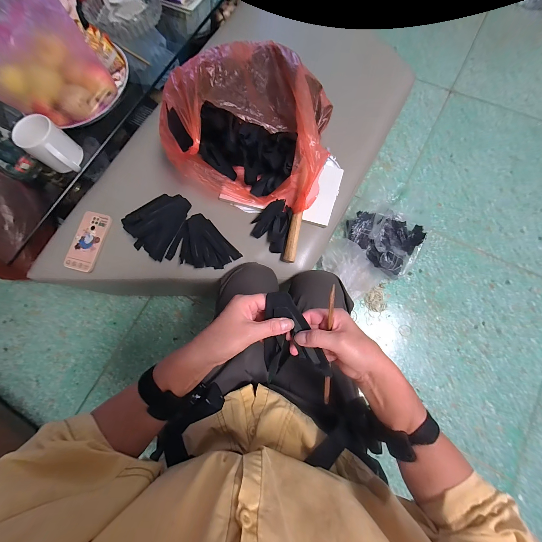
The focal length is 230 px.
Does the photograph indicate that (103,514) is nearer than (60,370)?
Yes

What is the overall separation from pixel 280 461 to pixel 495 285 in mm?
1061

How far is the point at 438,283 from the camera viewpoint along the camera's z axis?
2.922ft

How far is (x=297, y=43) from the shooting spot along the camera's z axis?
79.5 cm

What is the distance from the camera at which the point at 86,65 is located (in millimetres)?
555

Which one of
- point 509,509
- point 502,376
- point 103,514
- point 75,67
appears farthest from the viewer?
point 502,376

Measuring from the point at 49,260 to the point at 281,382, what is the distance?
63.7cm

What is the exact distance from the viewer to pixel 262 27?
761mm

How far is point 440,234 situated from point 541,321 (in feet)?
1.539

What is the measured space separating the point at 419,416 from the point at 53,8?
3.249 ft

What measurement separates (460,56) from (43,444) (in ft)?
6.148

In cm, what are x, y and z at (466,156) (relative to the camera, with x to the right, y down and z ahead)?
(83.8, -49.2, 100.0)

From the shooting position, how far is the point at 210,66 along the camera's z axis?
17.97 inches

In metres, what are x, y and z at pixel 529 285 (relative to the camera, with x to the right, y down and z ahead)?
(0.979, 0.056, 0.883)

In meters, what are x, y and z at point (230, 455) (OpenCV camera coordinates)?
(-0.044, 0.199, 0.250)

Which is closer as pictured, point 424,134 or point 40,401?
point 40,401

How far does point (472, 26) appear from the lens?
114.3 centimetres

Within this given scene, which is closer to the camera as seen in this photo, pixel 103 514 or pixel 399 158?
pixel 103 514

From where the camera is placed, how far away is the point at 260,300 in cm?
30.2

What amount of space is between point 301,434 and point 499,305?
97.5cm

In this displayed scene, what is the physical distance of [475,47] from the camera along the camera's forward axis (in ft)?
3.713

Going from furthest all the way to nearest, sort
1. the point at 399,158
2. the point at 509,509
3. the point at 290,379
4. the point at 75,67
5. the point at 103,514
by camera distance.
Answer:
the point at 399,158
the point at 75,67
the point at 290,379
the point at 509,509
the point at 103,514

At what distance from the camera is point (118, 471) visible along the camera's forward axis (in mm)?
242
